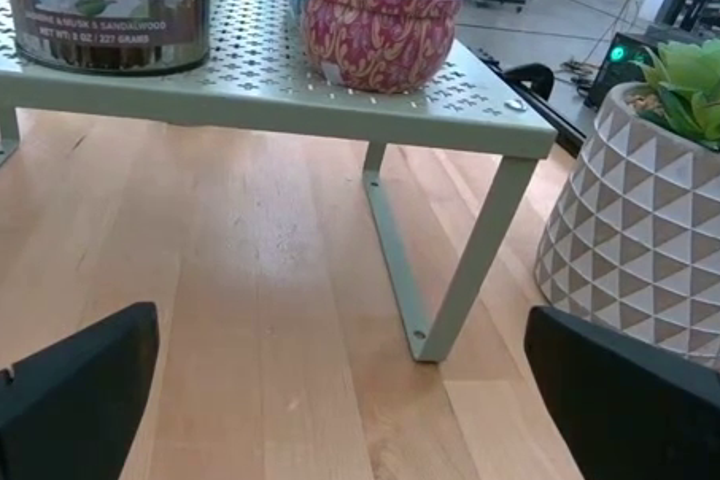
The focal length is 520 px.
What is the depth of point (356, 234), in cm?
36.4
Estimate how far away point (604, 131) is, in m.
0.282
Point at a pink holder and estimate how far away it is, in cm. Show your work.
Position in the image: (382, 11)
Edges: (303, 19), (451, 40)
Apparent span = √((451 - 303)² + (40 - 19)²) = 149 px
True span ≈ 5.8 cm
Distance = focal length × true span / apparent span = 520 × 5.8 / 149 = 20.2 cm
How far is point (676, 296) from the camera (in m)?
0.262
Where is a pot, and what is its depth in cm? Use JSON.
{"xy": [674, 259], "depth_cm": 25.6}
